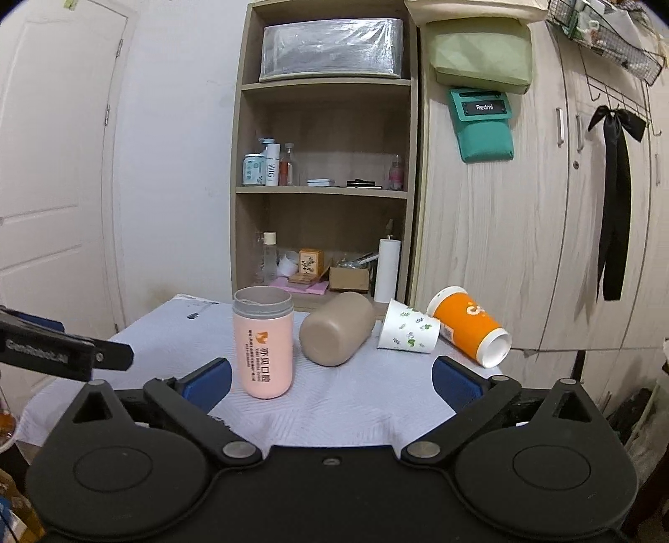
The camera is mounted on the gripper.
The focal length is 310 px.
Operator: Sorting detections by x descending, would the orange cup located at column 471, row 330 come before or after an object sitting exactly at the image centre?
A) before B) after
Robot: A) before
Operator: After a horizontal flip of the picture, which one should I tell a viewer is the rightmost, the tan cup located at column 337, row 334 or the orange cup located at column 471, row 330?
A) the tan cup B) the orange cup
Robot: A) the tan cup
